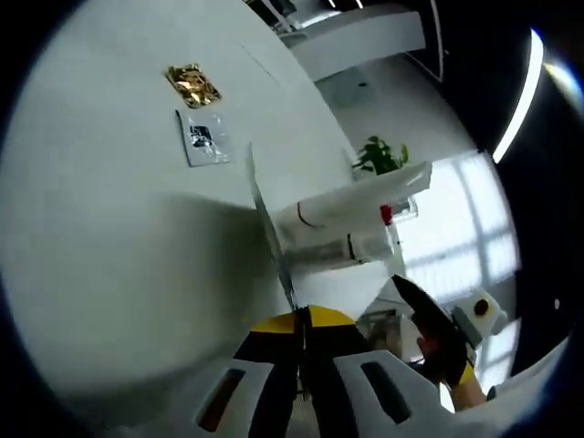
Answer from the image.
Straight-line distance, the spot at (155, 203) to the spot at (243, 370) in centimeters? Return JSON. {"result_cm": 11.7}
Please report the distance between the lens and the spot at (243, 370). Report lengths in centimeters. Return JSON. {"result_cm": 5.0}
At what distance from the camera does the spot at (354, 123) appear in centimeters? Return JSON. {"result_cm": 264.2}
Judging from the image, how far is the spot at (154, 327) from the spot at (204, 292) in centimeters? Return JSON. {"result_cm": 5.0}
